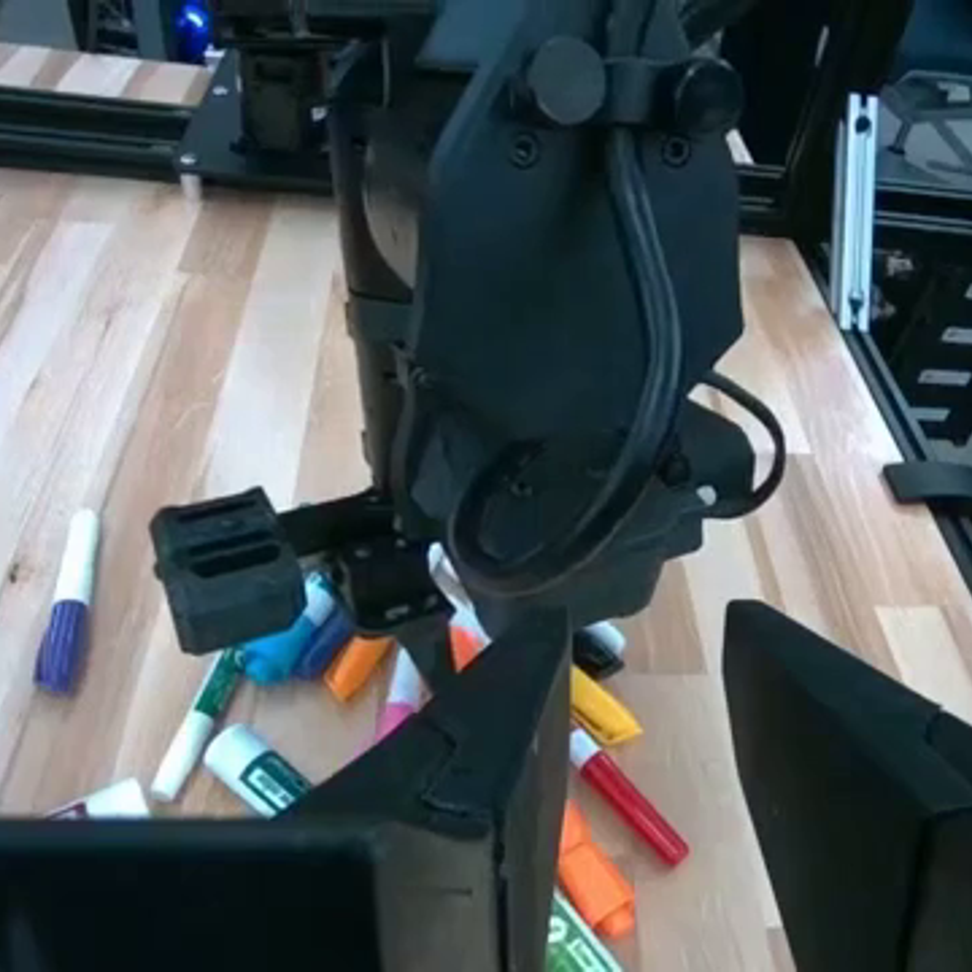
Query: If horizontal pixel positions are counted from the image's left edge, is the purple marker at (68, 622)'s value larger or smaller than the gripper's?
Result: Smaller.
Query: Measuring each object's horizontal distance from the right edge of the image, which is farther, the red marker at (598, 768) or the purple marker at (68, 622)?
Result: The purple marker.
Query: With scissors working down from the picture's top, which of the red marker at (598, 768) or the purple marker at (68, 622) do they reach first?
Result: The purple marker.
